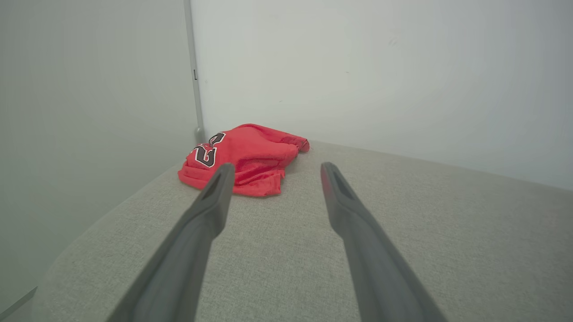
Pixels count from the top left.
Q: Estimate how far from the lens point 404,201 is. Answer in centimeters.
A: 34.0cm.
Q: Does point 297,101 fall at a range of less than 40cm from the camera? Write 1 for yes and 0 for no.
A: 0
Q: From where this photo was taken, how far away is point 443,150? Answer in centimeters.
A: 67.0cm, roughly.
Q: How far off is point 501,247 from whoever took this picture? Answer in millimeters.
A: Roughly 264mm.
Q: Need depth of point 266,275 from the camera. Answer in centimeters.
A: Approximately 23.3cm.
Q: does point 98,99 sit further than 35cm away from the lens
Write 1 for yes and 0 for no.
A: 1
